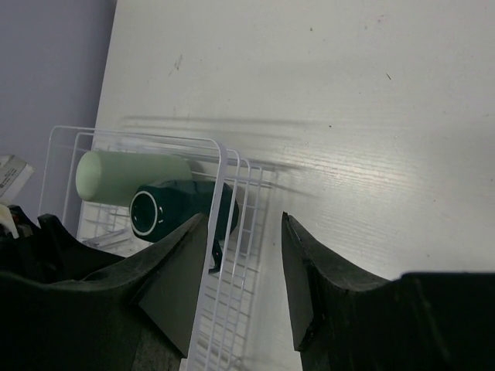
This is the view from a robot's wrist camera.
### Along the approach direction, how far is the dish rack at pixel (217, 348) past the fingertips (centimetres)? Tell me briefly.
Estimated 1.1cm.

### How much farther forward along the tool axis is the pale green tumbler than the fingertips (centimetres)? Tell me briefly.
Still 14.4cm.

### What is the lateral distance, with direction, from the gripper tips to the dark teal mug (centimetres)? Tell me briefly.
Close to 8.8cm to the left.

### how much further forward from the fingertips to the dark teal mug
Answer in centimetres. Tell me briefly.
9.8cm forward.

### Estimate the left/right move needed to align the gripper with the dish rack. Answer in centimetres. Tell me briefly.
Looks like 4.5cm to the left.

